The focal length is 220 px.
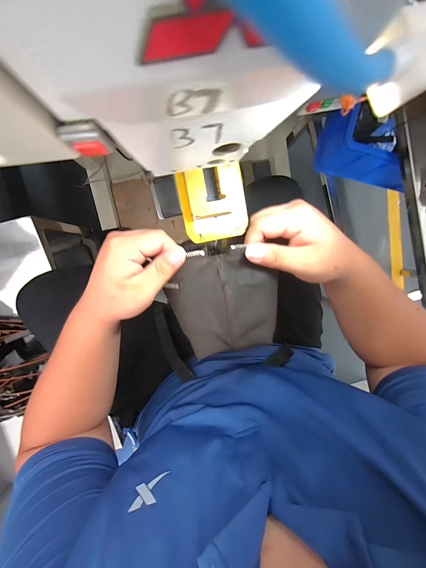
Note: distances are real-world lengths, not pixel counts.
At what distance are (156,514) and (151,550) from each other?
0.022 m

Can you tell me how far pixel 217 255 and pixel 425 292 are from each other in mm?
643

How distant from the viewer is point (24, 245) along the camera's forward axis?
0.576m

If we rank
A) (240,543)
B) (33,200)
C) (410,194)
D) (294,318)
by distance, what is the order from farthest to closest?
(33,200) > (410,194) > (294,318) > (240,543)

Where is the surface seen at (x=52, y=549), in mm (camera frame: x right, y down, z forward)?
(-134, 222, 188)

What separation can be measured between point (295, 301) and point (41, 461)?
0.418 metres

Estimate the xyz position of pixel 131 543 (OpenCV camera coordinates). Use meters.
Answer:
(-0.067, 0.212, 0.184)

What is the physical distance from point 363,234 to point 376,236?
5.9 centimetres

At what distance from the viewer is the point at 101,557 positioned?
177mm

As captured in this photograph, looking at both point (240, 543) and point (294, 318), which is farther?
point (294, 318)

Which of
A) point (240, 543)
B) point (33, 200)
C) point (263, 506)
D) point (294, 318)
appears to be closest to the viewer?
point (240, 543)

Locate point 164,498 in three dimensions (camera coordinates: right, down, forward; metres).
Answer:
(-0.045, 0.200, 0.210)

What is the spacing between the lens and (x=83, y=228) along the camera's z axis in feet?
2.973

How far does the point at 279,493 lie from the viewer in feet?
0.655

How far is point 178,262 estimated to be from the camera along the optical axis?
231 millimetres

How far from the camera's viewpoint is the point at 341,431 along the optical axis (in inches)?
9.02

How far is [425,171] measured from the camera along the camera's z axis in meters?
0.516

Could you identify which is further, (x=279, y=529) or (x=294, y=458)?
(x=294, y=458)

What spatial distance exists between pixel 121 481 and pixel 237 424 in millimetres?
138

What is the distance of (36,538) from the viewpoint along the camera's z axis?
0.658ft

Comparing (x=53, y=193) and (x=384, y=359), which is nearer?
(x=384, y=359)

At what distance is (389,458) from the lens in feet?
0.653

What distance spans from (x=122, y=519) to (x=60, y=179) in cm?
121.6
